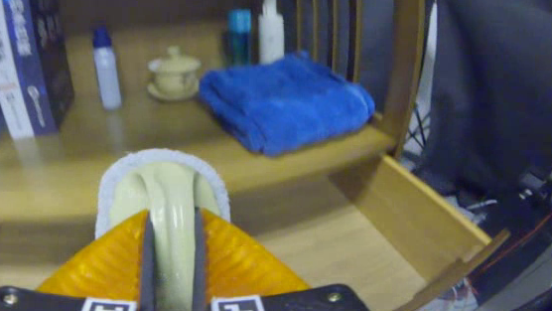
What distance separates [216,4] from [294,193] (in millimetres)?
383

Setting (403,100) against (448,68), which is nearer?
(403,100)

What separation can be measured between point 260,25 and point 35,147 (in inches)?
15.83

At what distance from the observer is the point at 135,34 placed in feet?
1.523

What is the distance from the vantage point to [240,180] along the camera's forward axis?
0.310m

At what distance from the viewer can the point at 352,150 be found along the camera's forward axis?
1.194 feet

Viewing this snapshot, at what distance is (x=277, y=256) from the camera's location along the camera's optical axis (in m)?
0.365

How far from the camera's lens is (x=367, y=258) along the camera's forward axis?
36.3cm

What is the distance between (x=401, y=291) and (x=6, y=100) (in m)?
0.539

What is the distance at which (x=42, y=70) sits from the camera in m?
0.299

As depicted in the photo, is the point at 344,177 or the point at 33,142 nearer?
the point at 33,142

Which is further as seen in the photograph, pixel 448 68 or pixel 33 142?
pixel 448 68

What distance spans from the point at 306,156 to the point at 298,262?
140mm

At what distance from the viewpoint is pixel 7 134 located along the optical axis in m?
0.333

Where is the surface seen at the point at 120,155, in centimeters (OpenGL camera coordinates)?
(-16.7, -0.4, -32.7)

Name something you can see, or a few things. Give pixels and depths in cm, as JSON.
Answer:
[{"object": "white pump bottle", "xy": [270, 24], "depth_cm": 48.5}, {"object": "open drawer", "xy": [329, 237], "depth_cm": 39.5}, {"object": "desk", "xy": [51, 168], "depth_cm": 28.9}, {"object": "small bottle", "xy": [106, 69], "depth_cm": 39.1}, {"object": "folded blue towel", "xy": [284, 103], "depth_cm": 34.4}, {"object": "saucer", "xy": [163, 96], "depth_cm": 44.9}]

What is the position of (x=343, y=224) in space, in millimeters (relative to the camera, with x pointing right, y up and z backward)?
(92, -104, -416)

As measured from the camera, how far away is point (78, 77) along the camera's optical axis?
0.458 meters
